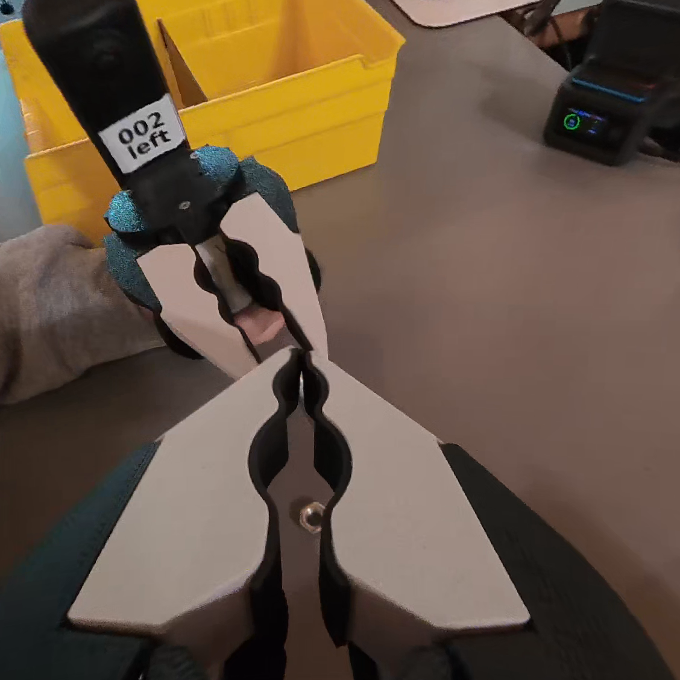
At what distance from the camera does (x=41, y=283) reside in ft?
0.983

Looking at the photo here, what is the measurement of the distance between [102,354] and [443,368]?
23.4cm

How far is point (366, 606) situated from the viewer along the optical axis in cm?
6.5

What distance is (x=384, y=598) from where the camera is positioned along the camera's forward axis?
6.4 cm

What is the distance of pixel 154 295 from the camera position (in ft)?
0.681

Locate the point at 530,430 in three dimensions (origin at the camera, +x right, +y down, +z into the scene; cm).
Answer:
(11.8, 5.9, 30.7)

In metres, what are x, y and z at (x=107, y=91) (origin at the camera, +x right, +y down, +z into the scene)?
(-0.103, -0.107, 0.221)

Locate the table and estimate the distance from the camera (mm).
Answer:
(539,349), 343 mm

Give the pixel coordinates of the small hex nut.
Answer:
(312, 515)

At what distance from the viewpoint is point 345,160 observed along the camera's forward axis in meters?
0.450

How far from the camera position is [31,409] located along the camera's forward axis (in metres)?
0.322

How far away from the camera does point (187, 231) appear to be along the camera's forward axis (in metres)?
0.240

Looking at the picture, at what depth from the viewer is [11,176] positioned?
0.484 metres

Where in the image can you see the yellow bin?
(288, 68)
